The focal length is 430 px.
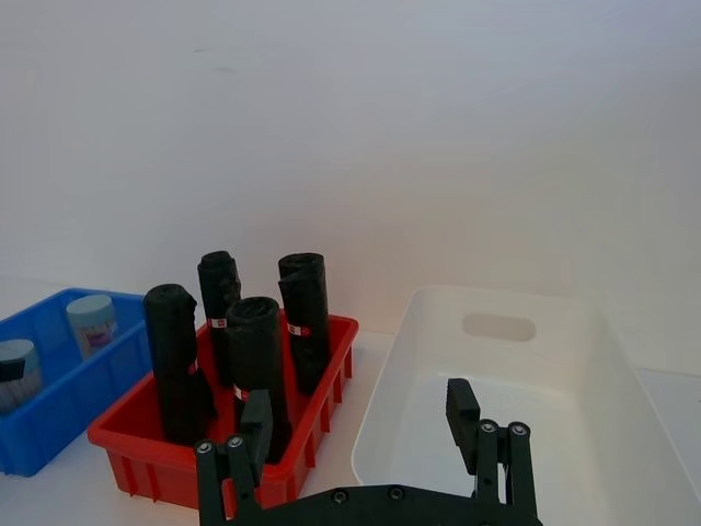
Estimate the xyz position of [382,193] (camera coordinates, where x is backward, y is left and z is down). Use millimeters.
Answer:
(-538, -42, -87)

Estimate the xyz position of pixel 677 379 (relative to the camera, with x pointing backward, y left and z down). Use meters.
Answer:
(-0.508, -0.391, 0.138)

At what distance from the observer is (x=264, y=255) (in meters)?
0.625

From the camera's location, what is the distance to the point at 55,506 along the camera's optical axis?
36.3cm

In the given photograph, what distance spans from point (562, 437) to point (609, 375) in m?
0.082

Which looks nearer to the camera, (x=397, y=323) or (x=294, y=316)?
(x=294, y=316)

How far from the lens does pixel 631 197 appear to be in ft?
1.498

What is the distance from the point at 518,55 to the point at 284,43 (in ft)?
0.860

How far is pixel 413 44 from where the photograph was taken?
0.464 m

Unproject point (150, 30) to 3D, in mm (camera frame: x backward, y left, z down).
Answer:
(-543, 252, -296)

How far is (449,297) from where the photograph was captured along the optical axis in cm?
48.4

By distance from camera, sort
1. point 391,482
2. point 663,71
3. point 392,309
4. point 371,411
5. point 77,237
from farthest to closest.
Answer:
point 77,237
point 392,309
point 663,71
point 391,482
point 371,411

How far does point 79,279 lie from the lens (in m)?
0.751

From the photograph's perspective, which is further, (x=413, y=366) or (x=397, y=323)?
(x=397, y=323)

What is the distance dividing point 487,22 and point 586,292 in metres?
0.322

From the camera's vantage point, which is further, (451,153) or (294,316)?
(451,153)

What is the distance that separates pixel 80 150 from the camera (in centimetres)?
64.4

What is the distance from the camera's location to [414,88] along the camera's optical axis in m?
0.481

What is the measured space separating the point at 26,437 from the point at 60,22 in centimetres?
52.5

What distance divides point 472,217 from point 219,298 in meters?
0.305

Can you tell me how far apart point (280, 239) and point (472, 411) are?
48.5cm

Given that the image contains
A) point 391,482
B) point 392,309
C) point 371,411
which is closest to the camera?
point 371,411

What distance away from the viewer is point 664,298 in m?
0.486
